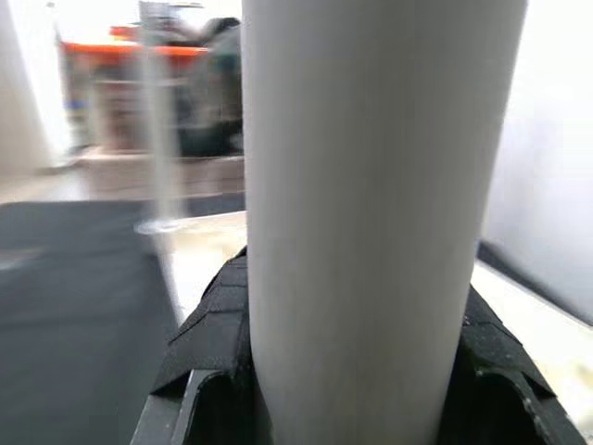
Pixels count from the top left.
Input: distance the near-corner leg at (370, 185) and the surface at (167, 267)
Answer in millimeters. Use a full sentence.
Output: The near-corner leg at (370, 185) and the surface at (167, 267) are 440 millimeters apart.
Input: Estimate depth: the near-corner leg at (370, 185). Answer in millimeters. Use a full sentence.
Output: The camera is separated from the near-corner leg at (370, 185) by 51 millimeters.
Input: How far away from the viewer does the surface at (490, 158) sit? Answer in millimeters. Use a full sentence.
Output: The surface at (490, 158) appears at a camera distance of 55 millimeters.
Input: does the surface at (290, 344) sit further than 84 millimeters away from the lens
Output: No
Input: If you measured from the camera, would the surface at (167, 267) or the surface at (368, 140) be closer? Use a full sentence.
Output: Of the surface at (368, 140) and the surface at (167, 267), the one nearer the lens is the surface at (368, 140).
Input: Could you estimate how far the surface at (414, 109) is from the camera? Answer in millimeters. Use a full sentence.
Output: From the viewpoint of this photo, the surface at (414, 109) is 48 millimeters away.
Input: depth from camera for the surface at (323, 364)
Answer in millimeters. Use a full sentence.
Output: The z-distance from the camera to the surface at (323, 364) is 53 millimeters.
